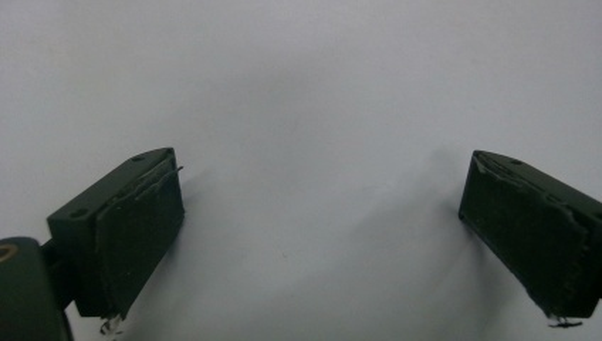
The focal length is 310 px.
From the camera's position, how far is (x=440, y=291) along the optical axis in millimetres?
117

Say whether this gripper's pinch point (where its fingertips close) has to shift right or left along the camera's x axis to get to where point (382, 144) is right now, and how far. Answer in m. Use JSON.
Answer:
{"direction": "right", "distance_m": 0.026}

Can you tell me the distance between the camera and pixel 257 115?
137mm

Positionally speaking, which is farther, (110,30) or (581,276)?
(110,30)

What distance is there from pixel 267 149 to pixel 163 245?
59 millimetres

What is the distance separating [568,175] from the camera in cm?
13.0

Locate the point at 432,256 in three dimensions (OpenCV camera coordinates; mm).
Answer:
(52, 34, 121)

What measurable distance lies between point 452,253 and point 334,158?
2.37 inches

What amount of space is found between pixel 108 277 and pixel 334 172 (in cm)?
8.7

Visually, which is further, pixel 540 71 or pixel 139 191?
pixel 540 71

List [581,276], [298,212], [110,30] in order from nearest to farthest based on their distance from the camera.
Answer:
[581,276] < [298,212] < [110,30]

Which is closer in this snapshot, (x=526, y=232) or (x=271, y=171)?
(x=526, y=232)

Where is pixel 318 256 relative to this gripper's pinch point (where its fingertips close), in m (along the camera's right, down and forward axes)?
(-0.003, 0.032, 0.009)

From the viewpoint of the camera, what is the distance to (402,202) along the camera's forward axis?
0.127 metres

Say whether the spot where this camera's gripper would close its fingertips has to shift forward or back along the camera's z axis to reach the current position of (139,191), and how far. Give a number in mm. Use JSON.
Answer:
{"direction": "back", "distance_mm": 35}

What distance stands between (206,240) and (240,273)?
0.061 feet

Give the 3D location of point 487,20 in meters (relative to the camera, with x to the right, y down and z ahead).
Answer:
(0.094, -0.075, 0.154)

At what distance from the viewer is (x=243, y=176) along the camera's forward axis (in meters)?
0.129

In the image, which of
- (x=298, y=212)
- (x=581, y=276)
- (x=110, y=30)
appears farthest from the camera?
(x=110, y=30)

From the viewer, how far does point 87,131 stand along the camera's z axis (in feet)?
0.440

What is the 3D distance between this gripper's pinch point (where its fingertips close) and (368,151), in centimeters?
3.0

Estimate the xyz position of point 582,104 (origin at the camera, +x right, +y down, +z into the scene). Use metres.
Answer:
(0.129, -0.030, 0.140)

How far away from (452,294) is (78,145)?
165mm

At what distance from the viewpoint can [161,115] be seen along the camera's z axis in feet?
0.447

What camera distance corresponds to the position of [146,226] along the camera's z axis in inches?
3.14

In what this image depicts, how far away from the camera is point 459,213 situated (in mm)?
124

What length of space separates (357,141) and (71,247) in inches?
4.13
